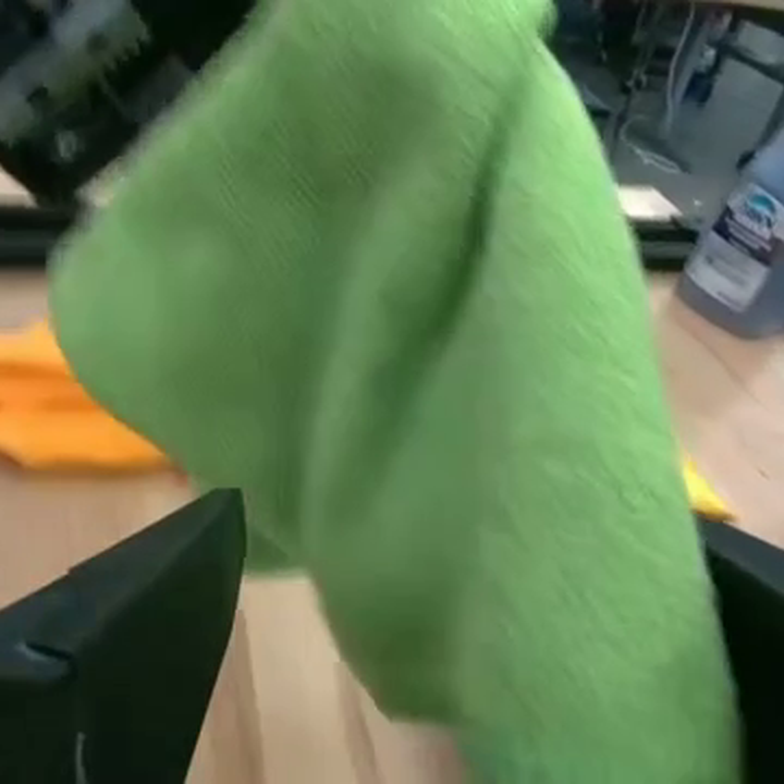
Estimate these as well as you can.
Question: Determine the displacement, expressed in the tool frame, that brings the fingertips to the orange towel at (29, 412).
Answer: Left 0.207 meters, then down 0.090 meters, then forward 0.266 meters

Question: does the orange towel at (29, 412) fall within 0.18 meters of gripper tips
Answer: Nope

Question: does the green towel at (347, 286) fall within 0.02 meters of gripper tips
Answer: Nope

